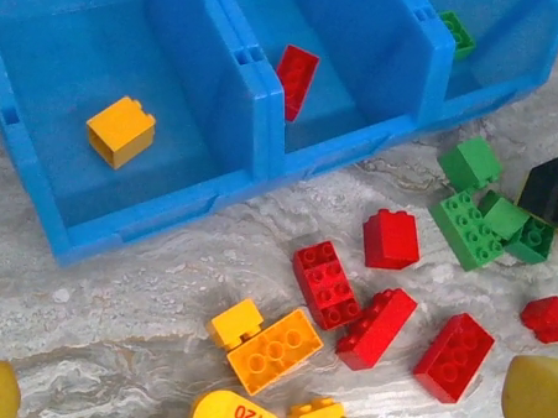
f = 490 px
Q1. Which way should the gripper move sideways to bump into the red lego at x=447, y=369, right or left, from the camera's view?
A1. right

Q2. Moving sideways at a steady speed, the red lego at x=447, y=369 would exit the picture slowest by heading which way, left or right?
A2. left

